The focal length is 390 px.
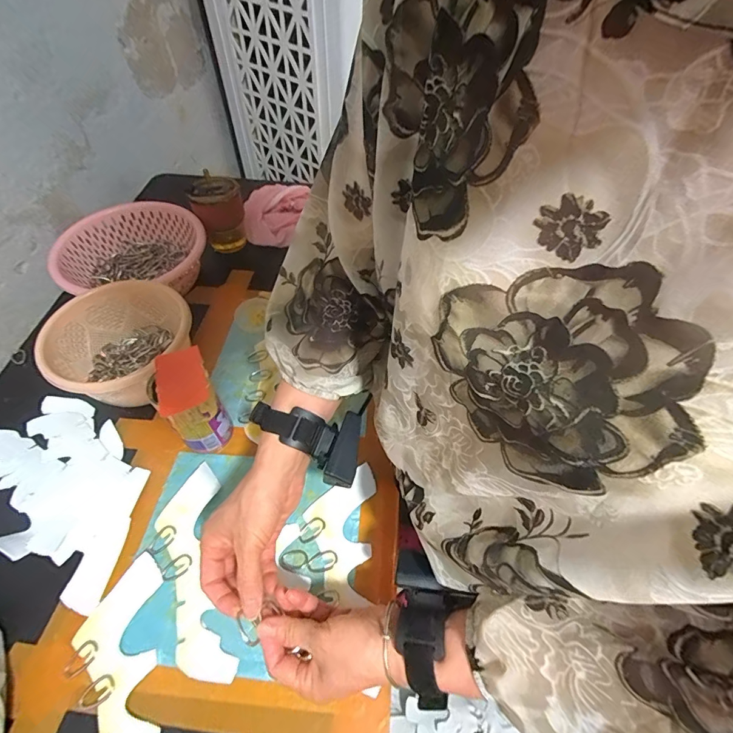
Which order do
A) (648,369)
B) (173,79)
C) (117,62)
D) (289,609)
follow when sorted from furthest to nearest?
(173,79), (117,62), (289,609), (648,369)

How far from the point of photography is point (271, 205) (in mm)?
761

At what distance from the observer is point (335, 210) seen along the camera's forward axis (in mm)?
320

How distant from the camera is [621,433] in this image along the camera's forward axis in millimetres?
150

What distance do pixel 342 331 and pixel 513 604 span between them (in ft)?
0.812

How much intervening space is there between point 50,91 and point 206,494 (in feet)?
2.110

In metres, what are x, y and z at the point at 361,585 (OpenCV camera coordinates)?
(-0.006, 0.236, 0.425)

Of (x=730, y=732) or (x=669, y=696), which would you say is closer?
(x=730, y=732)

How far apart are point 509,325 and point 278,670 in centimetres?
33.7

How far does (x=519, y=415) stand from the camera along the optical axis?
0.626 ft

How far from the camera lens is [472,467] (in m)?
0.236

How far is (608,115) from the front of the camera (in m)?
0.143

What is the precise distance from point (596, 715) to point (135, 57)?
3.727 feet

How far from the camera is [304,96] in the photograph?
0.887 meters

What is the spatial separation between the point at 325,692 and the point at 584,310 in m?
0.335

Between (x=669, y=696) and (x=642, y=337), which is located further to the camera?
(x=669, y=696)

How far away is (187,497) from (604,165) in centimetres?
49.2

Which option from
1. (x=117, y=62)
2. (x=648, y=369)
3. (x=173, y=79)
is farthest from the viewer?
(x=173, y=79)

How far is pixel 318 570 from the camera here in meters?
0.434

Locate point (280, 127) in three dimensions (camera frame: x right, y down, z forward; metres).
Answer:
(-0.213, -0.594, 0.978)

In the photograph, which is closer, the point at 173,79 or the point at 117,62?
the point at 117,62

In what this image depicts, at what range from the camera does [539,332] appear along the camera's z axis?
18.0 cm

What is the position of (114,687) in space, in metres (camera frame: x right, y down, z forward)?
(-0.236, 0.301, 0.369)
